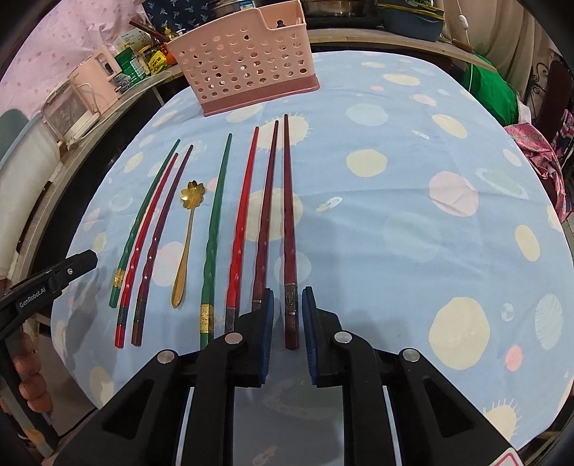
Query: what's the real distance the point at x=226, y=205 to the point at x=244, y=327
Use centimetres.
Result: 12 centimeters
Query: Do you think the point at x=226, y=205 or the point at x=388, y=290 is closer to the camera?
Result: the point at x=388, y=290
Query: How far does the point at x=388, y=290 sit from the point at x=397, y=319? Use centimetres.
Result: 2 centimeters
